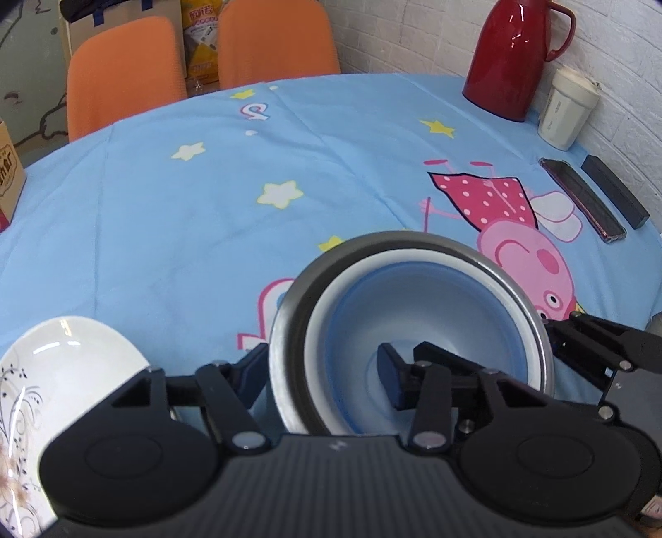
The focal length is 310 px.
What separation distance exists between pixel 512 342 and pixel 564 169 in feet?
1.200

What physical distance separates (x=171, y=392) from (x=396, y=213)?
21.0cm

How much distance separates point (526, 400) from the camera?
0.074 meters

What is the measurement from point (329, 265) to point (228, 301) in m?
0.077

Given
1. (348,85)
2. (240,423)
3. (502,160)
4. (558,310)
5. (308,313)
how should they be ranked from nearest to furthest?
(240,423) < (308,313) < (558,310) < (502,160) < (348,85)

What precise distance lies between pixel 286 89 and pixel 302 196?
26.3cm

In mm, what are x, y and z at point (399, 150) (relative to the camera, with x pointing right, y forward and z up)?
(63, 313, 136)

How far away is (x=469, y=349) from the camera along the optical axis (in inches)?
6.37

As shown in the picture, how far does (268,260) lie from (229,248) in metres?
0.032

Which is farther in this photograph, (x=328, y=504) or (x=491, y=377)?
(x=491, y=377)

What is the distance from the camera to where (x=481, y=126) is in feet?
1.299

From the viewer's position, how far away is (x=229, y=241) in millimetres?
214

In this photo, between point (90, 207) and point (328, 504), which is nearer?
point (328, 504)

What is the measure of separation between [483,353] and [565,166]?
15.07 inches

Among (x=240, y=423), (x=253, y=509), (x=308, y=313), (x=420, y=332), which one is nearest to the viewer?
(x=253, y=509)

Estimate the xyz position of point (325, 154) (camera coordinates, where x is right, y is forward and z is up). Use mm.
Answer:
(-17, 290, 119)

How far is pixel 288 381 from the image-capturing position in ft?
0.398

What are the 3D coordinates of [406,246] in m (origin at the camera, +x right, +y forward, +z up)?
(0.034, 0.164, 0.016)

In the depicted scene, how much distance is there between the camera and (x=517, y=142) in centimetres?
38.4

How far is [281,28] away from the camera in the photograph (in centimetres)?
66.6

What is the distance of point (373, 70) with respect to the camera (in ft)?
2.816

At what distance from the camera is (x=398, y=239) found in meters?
0.167

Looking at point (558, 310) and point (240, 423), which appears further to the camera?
point (558, 310)
